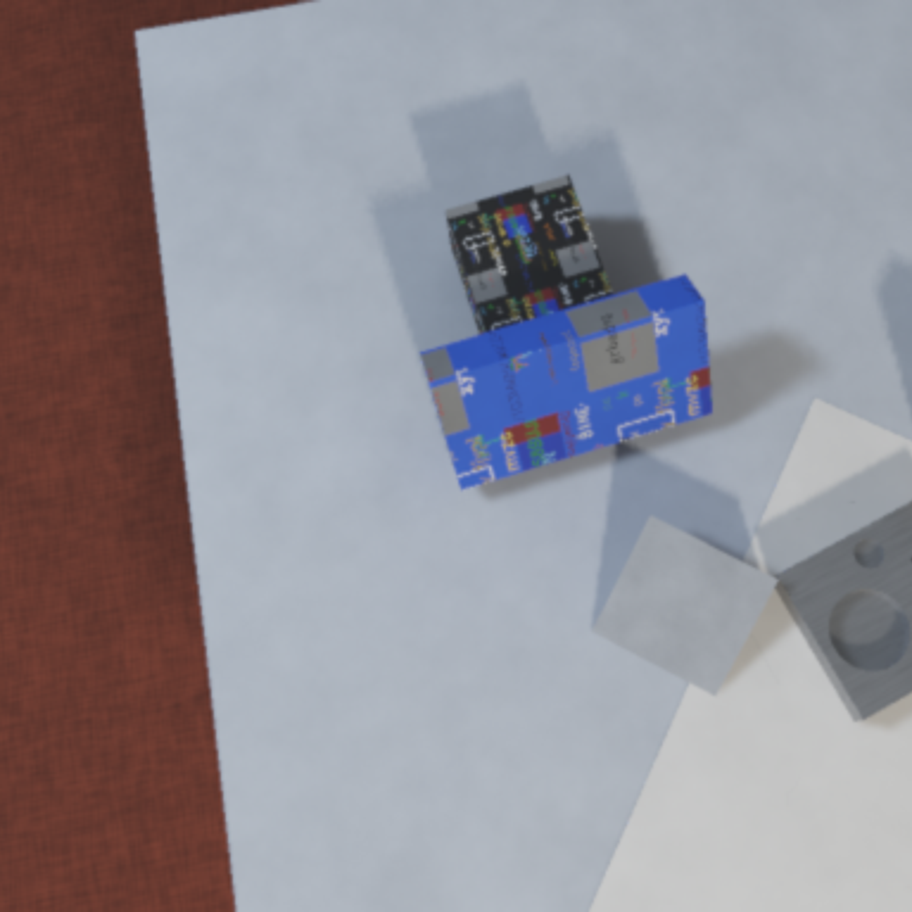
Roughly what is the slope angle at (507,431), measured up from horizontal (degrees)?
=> 57°
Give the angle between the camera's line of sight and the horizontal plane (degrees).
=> 74°
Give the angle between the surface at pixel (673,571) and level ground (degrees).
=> 25°
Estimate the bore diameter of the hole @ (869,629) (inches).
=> 1.9 inches
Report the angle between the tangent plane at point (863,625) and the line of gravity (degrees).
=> 90°
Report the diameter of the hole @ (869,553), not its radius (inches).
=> 0.7 inches
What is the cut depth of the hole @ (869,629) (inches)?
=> 0.4 inches
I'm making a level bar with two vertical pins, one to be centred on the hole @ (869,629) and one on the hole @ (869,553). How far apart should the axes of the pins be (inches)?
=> 1.8 inches
